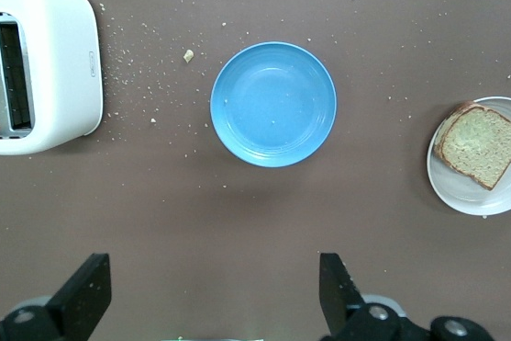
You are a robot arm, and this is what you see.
The toaster at <37, 25> lies, in relation to the blue plate at <273, 94>, on the left side of it in the image.
Vertical direction in the photo, the toaster at <37, 25> to the blue plate at <273, 94>: down.
